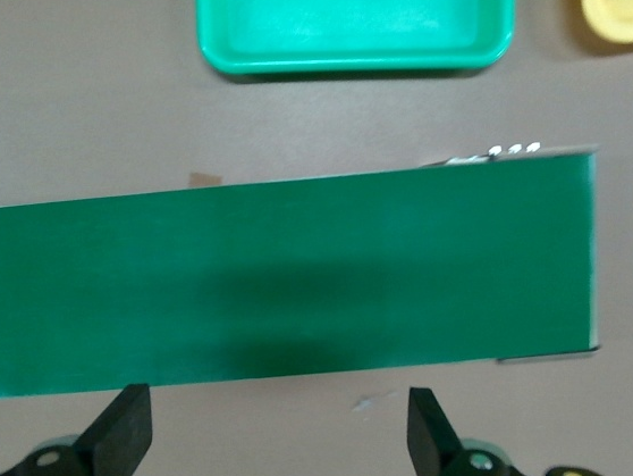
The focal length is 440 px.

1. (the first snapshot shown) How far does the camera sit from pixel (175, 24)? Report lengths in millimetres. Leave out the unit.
371
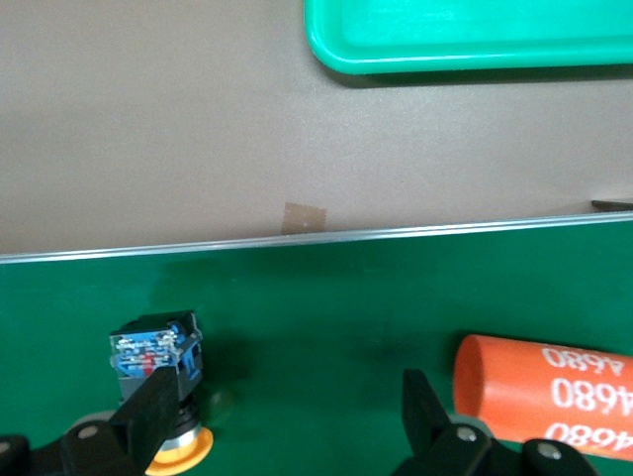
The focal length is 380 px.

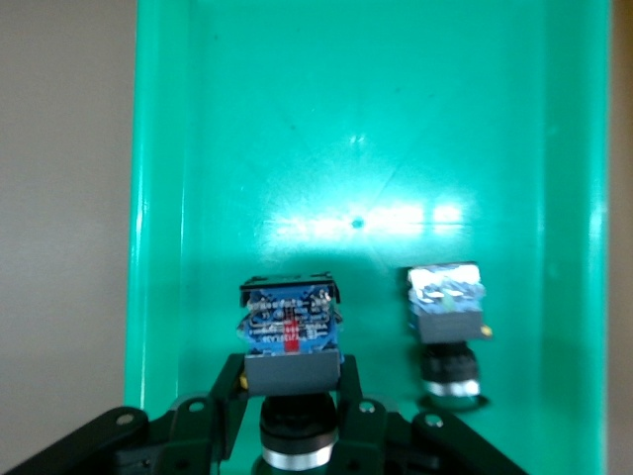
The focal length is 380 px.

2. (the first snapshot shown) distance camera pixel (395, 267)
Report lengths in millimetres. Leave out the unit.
325
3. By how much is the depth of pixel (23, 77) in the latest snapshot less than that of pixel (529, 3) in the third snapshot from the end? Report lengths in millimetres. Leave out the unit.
127
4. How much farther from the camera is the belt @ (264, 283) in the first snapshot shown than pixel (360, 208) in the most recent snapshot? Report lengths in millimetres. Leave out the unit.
103
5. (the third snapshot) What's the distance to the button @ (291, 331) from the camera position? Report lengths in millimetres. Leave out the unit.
136
